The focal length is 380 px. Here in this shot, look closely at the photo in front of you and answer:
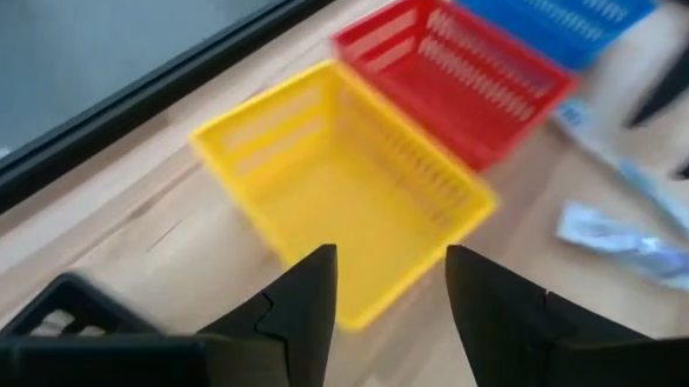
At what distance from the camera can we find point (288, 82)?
0.258 meters

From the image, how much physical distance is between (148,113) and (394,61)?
0.684 ft

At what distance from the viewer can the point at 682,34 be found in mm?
395

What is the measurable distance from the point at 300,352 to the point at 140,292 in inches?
8.25

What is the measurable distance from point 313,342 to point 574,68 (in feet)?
1.082

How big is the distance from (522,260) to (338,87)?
17.6 centimetres

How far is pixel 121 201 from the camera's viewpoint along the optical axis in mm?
271

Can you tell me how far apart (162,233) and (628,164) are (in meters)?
0.361

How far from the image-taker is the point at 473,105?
1.065ft

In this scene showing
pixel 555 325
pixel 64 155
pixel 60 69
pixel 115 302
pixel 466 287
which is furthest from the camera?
pixel 60 69

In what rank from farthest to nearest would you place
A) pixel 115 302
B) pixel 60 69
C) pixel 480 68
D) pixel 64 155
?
pixel 60 69 > pixel 480 68 > pixel 64 155 > pixel 115 302

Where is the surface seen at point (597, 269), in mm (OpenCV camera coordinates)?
(175, 53, 252)

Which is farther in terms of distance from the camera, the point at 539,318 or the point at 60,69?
the point at 60,69

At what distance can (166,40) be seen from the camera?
1.662m

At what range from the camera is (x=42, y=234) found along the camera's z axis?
0.256 meters

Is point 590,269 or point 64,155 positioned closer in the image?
point 590,269

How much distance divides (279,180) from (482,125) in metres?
0.173

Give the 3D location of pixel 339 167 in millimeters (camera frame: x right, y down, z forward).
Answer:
(-4, -19, 288)

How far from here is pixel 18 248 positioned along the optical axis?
0.822 feet

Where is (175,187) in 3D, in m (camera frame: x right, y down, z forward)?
(-0.121, -0.004, 0.278)

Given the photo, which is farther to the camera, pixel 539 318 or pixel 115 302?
pixel 115 302

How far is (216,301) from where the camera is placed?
0.236 meters

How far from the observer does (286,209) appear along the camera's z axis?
0.880ft
